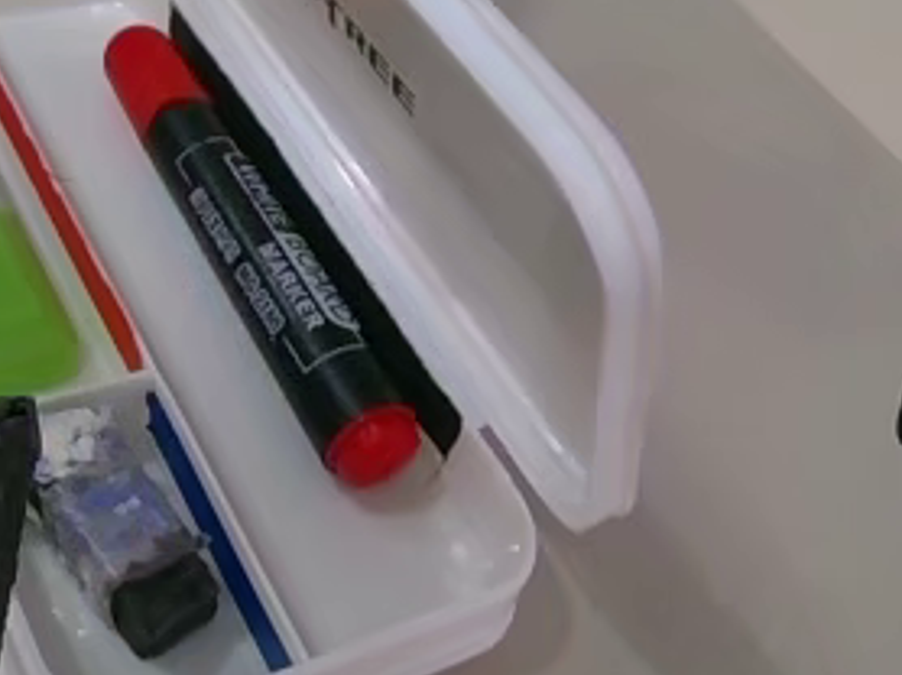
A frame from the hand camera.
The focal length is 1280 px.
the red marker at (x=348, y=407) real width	1.7cm.
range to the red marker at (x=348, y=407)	21.8cm.
